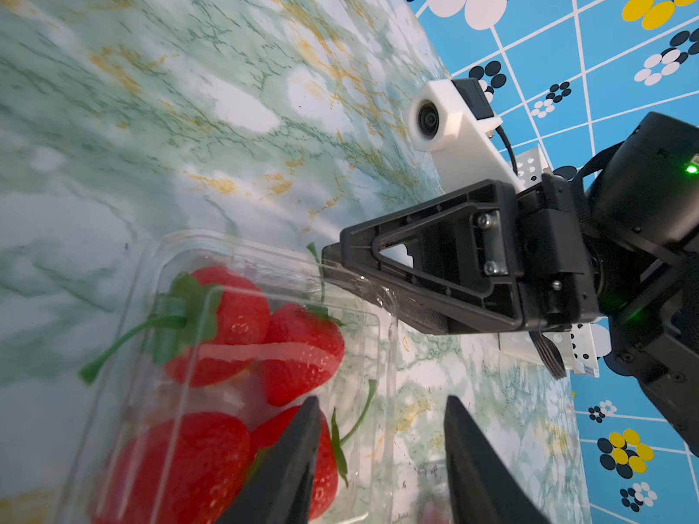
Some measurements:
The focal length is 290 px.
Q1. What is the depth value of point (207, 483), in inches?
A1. 4.3 inches

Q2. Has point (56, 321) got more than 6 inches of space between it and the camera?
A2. no

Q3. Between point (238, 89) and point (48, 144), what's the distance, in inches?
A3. 3.4 inches

